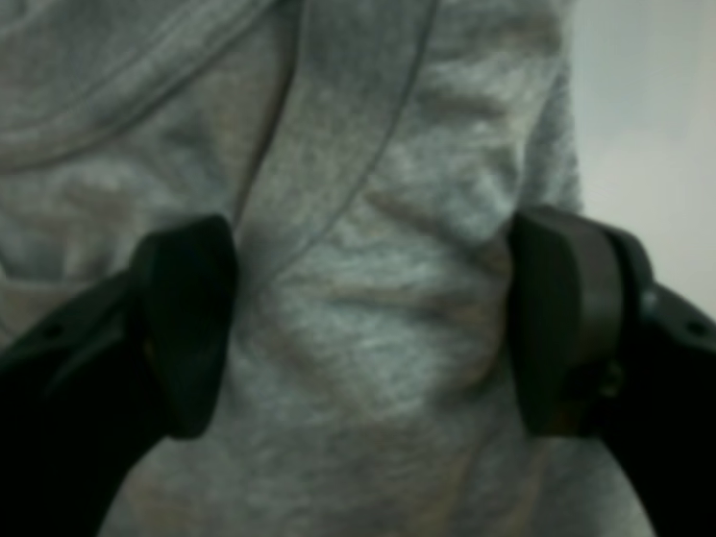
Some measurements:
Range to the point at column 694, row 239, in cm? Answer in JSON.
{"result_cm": 10.4}
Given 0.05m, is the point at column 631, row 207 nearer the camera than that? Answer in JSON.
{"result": false}
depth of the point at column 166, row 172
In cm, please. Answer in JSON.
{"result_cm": 12.2}
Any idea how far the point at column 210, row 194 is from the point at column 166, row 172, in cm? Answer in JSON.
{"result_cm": 1.1}
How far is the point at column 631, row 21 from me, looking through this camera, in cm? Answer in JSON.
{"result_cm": 10.2}
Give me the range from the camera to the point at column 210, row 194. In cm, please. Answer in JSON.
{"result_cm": 12.1}
